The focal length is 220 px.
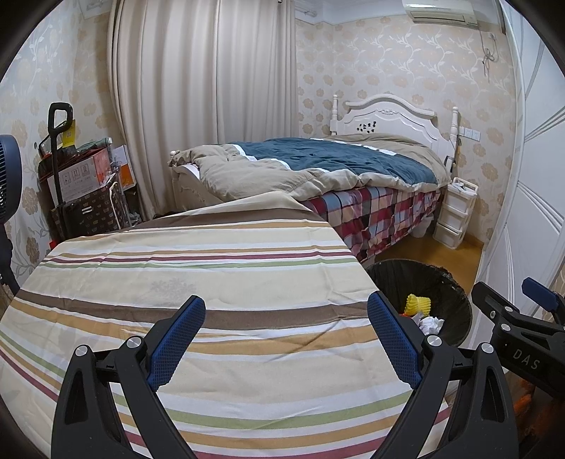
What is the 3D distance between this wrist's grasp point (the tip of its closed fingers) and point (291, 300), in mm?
157

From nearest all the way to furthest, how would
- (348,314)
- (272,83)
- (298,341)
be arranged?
(298,341)
(348,314)
(272,83)

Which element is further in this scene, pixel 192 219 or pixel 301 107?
pixel 301 107

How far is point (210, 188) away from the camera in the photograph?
2.390ft

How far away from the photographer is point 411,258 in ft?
4.64

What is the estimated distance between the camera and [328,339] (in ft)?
0.73

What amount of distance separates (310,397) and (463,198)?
1908mm

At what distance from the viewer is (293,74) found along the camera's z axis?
210.2cm

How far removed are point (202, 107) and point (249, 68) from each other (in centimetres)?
68.3

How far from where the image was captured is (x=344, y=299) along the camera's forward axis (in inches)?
10.88

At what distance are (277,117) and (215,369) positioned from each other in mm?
2579

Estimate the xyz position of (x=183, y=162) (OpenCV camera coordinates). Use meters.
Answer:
(-0.648, -0.485, 1.237)

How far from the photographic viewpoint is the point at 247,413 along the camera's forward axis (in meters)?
0.15

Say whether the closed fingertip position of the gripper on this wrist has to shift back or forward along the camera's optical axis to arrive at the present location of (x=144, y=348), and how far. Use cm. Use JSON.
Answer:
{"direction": "back", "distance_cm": 6.9}

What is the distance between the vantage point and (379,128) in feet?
6.59

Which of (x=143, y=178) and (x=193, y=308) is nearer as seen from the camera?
(x=193, y=308)

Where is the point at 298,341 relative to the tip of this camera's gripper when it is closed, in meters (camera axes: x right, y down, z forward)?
(0.017, 0.082, 0.092)

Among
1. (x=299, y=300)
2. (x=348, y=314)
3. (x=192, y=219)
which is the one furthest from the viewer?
(x=192, y=219)

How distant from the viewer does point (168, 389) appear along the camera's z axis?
0.517 ft

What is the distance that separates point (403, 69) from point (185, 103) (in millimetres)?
2242

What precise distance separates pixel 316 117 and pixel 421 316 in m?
2.81

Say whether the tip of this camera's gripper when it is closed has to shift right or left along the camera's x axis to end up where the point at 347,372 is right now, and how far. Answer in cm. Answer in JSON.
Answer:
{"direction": "right", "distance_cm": 6.6}

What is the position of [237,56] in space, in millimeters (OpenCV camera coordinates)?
(-470, -1853, 1605)

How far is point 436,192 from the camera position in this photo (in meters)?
1.42

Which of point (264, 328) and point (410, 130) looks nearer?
point (264, 328)

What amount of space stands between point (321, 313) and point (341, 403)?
0.12 m

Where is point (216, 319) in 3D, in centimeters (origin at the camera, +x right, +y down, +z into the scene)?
(-8.4, 10.2, 24.9)
